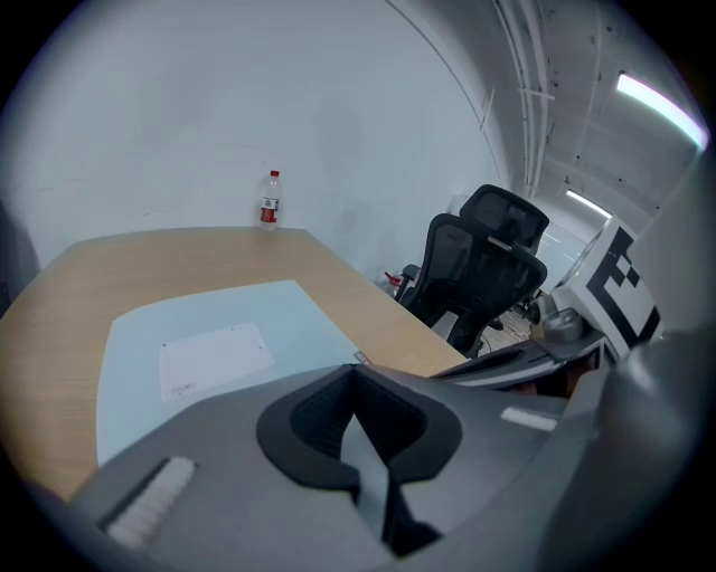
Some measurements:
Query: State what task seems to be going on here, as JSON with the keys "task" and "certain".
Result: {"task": "unclear; a gripper is held near a table and is possibly about to pick something up", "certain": false}
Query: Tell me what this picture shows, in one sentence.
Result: A wide-angle view past a gripper shows a wooden table with a pale blue sheet, a white card and a red-capped bottle on it, with black mesh office chairs to the right.
Query: Please report how much more distance separates the camera from the surface at (442, 316) than from the small bottle seen at (271, 201). Report lengths in inches. Reply in plain English.
Result: 6.9 inches, approximately.
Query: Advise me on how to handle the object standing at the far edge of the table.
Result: Grip it gently around the middle and keep it upright, since squeezing too hard could crush the thin plastic.
Query: Please give distance of the small bottle seen at (271, 201) from the surface at (458, 346). Report lengths in inches. Reply in plain English.
Result: I'd say 41.6 inches.
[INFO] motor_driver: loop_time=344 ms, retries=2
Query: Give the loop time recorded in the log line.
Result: The recorded loop time is 344 ms.
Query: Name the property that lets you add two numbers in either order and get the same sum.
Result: It is called the commutative property of addition.
